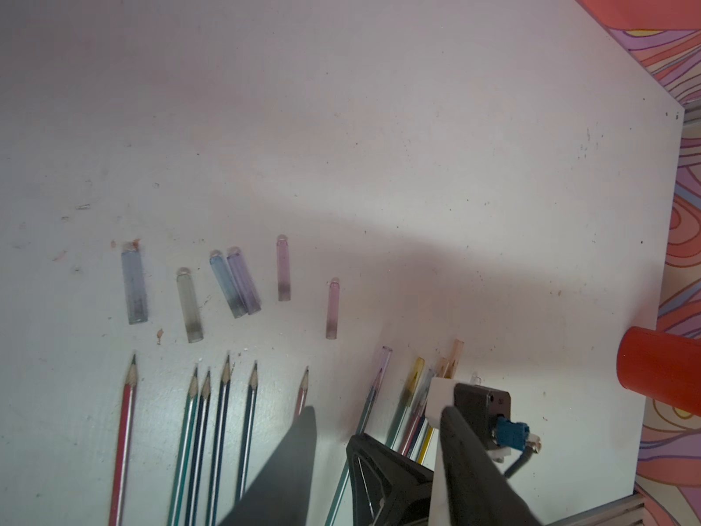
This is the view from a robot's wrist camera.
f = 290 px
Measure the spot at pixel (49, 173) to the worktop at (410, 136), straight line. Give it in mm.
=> 274 mm
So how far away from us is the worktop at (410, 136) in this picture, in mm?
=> 294 mm
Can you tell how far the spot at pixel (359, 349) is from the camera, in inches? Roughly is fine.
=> 11 in
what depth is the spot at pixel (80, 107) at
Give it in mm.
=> 206 mm
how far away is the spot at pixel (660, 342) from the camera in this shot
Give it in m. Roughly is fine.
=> 0.42 m
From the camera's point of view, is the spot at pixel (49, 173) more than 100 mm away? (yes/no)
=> yes
